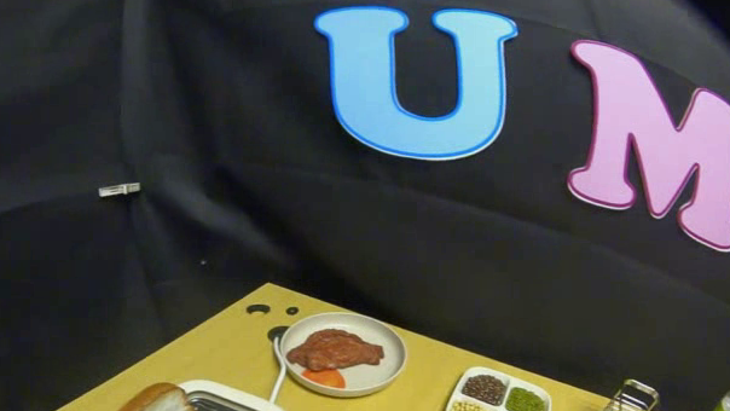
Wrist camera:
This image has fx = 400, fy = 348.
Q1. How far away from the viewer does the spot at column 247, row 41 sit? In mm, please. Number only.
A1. 731

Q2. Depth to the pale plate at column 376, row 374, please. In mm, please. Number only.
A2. 550

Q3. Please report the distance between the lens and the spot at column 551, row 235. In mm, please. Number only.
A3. 612

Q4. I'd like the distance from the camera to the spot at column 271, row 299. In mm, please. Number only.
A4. 781

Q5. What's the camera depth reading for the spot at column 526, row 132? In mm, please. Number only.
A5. 596

